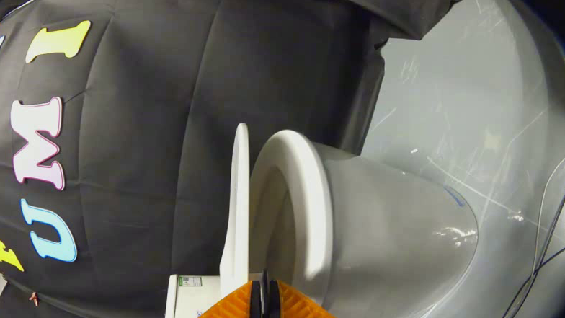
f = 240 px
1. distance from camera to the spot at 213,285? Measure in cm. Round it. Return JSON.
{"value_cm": 43}
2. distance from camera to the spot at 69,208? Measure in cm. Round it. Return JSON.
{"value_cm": 57}
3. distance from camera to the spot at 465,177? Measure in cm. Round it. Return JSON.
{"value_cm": 38}
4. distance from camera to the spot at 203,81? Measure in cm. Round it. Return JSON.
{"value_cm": 60}
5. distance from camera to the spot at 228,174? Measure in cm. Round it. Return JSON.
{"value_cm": 70}
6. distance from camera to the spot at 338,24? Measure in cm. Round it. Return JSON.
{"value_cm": 65}
